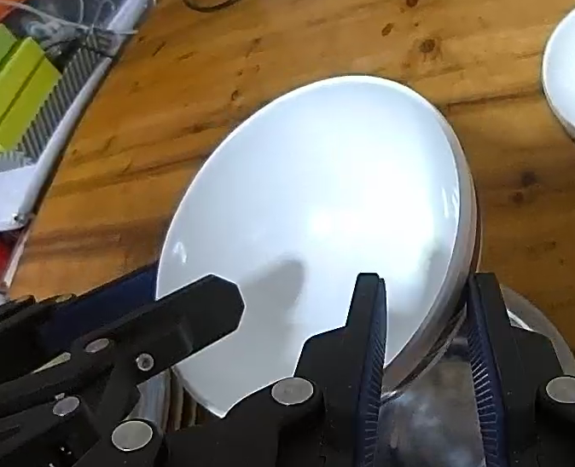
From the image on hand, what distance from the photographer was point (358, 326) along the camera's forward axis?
102 mm

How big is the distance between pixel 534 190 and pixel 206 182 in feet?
0.52

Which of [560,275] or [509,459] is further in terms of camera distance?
[560,275]

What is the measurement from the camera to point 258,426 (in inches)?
3.08

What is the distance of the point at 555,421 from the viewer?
7.1 cm

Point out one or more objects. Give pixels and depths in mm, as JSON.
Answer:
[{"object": "tilted bowl", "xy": [318, 223], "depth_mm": 186}]

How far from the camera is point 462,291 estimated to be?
0.12m

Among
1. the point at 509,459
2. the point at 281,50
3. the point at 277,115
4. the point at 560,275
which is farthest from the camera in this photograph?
the point at 281,50

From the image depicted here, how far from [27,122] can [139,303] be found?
60.7cm

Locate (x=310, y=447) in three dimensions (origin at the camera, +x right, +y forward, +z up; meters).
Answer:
(0.002, 0.078, -0.034)

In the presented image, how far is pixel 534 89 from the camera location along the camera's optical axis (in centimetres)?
26.9

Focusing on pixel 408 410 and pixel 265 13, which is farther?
pixel 265 13

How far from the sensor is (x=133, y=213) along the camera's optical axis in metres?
0.43

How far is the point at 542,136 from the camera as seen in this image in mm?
251

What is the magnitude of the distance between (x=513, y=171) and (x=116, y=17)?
2.458 feet

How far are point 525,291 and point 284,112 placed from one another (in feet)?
0.44

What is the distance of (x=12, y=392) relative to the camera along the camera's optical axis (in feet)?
0.38

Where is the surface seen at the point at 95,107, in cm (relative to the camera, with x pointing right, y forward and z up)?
(-24.2, 60.6, 14.3)
